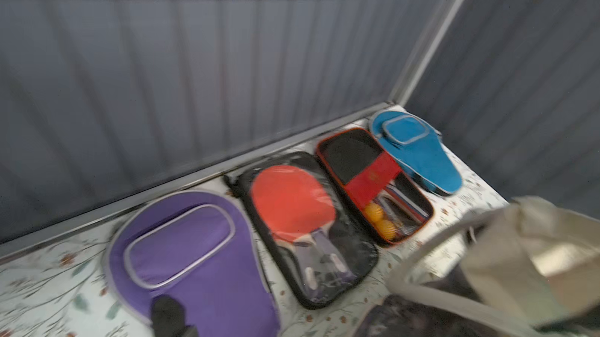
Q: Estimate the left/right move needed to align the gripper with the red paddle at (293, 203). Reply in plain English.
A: The left-right offset of the red paddle at (293, 203) with respect to the end effector is 5.3 cm to the left.
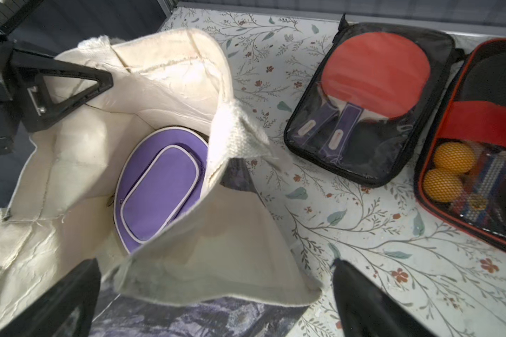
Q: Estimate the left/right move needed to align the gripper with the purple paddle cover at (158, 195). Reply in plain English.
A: The left-right offset of the purple paddle cover at (158, 195) with respect to the end effector is 8.6 cm to the left.
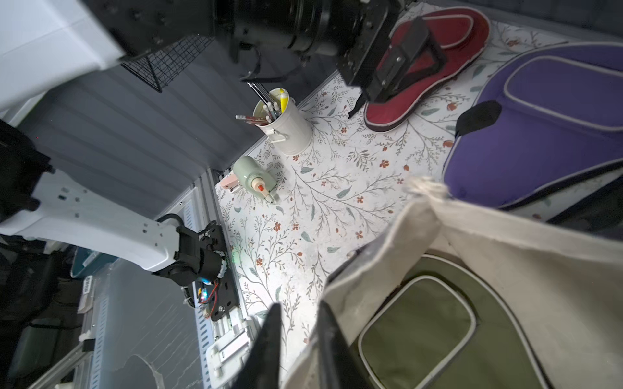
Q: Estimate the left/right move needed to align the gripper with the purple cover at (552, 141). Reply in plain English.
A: The left-right offset of the purple cover at (552, 141) with respect to the end effector is 33.2 cm to the right.
